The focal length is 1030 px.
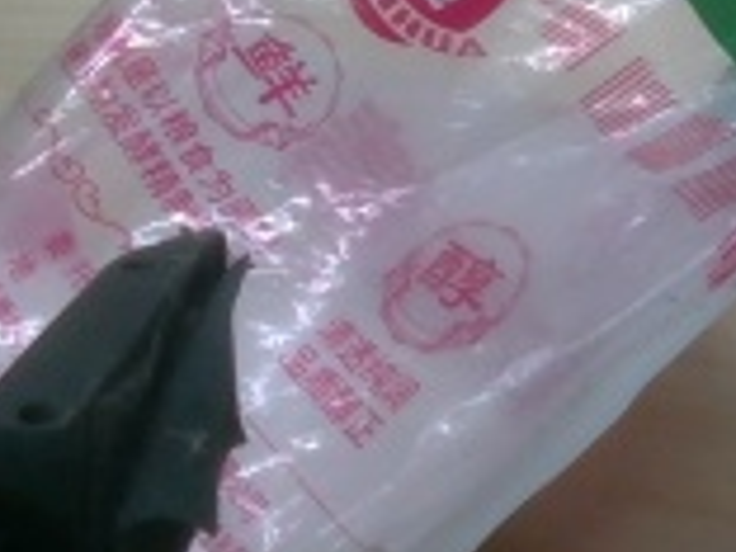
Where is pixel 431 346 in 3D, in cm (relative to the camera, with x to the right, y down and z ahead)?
(0.8, 0.8, 12.3)

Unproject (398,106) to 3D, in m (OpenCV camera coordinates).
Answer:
(0.004, -0.023, 0.139)

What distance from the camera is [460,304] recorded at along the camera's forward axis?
0.411 ft

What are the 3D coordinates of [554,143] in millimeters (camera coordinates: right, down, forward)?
(26, -18, 138)

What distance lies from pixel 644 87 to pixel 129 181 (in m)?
0.071

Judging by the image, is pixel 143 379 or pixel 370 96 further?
pixel 370 96

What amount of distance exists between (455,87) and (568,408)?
0.050m

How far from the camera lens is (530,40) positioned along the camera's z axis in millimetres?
142

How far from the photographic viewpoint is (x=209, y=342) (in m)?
0.091

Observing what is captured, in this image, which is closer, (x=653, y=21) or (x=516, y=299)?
(x=516, y=299)

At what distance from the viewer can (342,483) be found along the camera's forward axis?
0.116 metres

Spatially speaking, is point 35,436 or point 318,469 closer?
point 35,436

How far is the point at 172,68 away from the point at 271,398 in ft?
0.158

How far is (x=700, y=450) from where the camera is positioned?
0.174 meters

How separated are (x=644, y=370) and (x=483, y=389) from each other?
18 mm

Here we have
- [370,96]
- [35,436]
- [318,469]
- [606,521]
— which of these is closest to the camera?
[35,436]

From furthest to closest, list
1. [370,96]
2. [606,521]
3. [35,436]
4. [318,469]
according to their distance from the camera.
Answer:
[606,521], [370,96], [318,469], [35,436]

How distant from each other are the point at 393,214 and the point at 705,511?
3.05 inches

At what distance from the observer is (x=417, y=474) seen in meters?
0.114

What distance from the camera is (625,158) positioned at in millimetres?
135

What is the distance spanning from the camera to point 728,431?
0.575 feet

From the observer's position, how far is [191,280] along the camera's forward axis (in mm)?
91

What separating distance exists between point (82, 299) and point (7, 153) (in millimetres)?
65
